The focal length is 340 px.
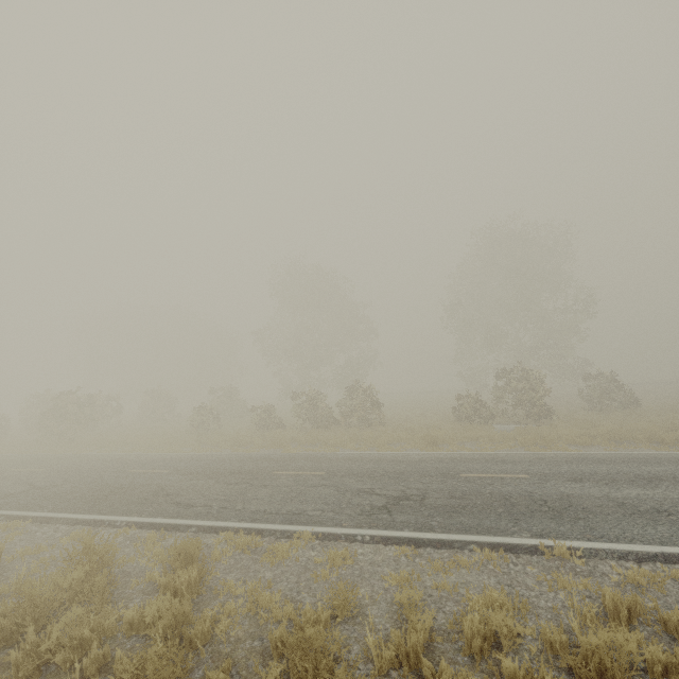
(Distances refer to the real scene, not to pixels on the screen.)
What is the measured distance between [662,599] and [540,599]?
5.17 ft

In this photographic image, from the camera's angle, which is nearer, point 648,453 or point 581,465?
point 581,465

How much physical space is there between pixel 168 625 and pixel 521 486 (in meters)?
8.00

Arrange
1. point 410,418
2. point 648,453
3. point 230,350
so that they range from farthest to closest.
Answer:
1. point 230,350
2. point 410,418
3. point 648,453

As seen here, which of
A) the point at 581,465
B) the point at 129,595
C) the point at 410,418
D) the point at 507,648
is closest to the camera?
the point at 507,648

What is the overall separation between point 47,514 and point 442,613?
393 inches

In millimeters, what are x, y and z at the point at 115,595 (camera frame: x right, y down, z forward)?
(-3553, 4056, 5375)

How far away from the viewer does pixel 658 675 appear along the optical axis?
338cm

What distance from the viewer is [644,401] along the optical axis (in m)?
25.1

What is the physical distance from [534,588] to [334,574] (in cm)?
299

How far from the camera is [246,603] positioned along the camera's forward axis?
15.8ft

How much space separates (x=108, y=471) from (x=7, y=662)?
9.59 m

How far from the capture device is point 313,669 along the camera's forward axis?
143 inches

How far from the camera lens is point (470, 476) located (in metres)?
9.53

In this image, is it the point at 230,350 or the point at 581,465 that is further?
the point at 230,350

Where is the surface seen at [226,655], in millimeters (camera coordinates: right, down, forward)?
(-1355, 3784, 4070)

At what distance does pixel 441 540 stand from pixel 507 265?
32754 millimetres

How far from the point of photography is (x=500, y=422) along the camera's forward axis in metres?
22.7

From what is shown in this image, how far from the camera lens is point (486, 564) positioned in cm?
562

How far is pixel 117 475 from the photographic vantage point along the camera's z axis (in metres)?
12.0

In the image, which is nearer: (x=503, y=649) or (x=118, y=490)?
(x=503, y=649)

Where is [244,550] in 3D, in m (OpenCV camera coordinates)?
(-1.81, 4.01, 6.46)

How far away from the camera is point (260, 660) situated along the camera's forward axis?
3.96 m
